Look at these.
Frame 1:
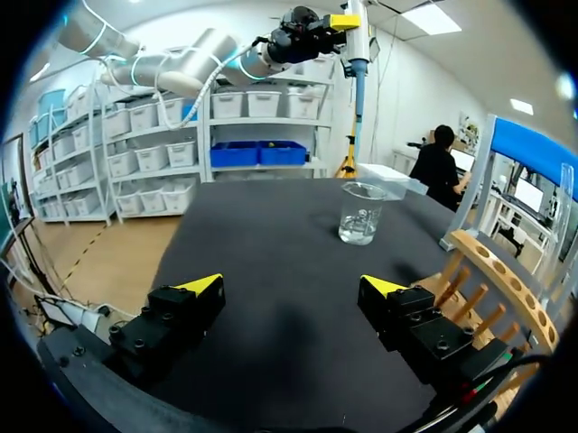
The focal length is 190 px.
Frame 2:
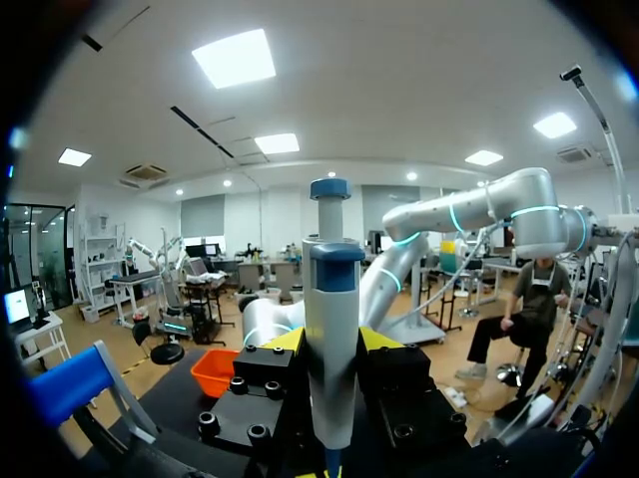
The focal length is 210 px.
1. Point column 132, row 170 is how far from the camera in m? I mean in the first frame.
1.40 metres.
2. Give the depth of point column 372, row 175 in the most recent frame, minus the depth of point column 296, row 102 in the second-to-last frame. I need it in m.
3.02 metres.
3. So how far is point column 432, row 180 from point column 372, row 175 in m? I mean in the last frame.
1.64 metres.
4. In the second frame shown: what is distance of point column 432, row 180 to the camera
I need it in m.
4.70 metres.
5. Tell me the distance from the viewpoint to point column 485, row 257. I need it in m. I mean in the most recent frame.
3.39 metres.
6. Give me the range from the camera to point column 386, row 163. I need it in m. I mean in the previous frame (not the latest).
2.54 metres.
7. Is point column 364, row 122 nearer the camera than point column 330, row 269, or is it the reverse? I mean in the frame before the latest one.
Point column 330, row 269.
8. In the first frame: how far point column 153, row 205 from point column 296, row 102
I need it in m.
1.68 metres.
